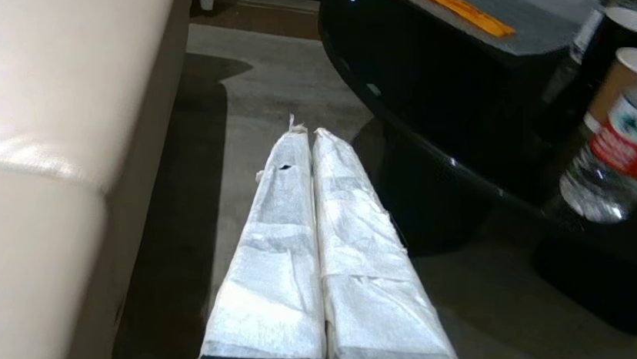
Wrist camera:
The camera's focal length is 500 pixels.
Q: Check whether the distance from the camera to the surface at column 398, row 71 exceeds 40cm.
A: yes
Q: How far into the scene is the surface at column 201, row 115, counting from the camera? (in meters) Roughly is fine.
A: Roughly 1.29m from the viewpoint.
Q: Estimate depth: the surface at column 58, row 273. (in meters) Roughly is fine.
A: Approximately 0.37m.
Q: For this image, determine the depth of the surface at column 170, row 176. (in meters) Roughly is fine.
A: It's about 1.09m away.
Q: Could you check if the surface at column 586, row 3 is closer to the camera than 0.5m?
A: no
